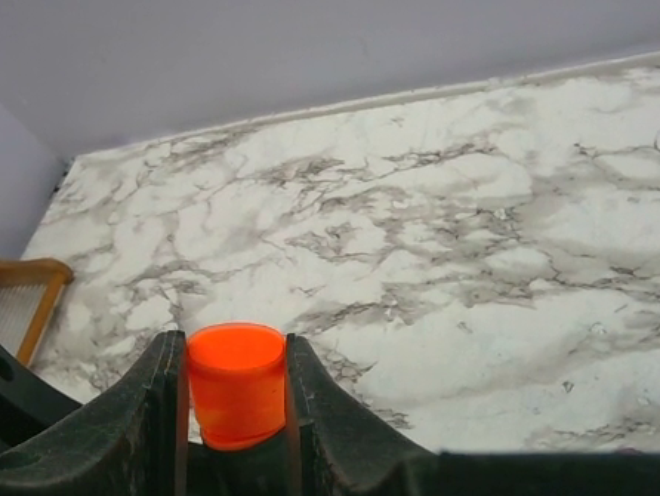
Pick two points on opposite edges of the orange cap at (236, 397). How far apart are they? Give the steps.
Real size ≈ 3.2 cm
Edge pixels: (236, 323), (236, 449)
Size in pixels = 449 - 323 = 126 px
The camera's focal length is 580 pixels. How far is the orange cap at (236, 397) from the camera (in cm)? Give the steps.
Depth = focal length × real size / size in pixels = 580 × 3.2 / 126 = 14.7 cm
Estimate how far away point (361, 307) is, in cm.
47.6
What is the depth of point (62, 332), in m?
0.640
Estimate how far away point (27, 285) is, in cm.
70.4
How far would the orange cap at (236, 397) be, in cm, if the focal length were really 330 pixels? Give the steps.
Depth = focal length × real size / size in pixels = 330 × 3.2 / 126 = 8.4 cm
